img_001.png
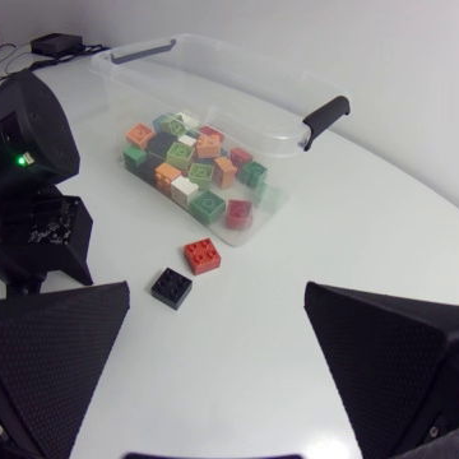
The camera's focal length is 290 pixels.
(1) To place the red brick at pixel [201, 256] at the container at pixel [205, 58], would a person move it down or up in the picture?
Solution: up
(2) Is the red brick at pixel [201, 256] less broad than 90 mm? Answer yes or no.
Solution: yes
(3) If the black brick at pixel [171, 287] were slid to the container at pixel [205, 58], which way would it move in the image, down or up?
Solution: up
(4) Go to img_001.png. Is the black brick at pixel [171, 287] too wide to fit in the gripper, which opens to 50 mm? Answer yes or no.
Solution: no
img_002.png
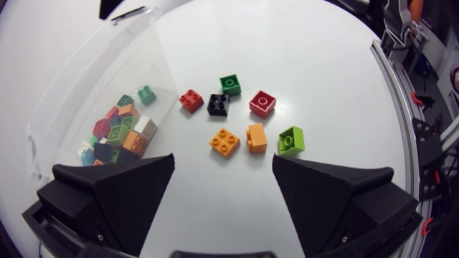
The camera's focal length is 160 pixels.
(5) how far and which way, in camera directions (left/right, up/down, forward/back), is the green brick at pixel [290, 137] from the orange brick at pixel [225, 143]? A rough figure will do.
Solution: right by 87 mm, up by 9 mm, back by 22 mm
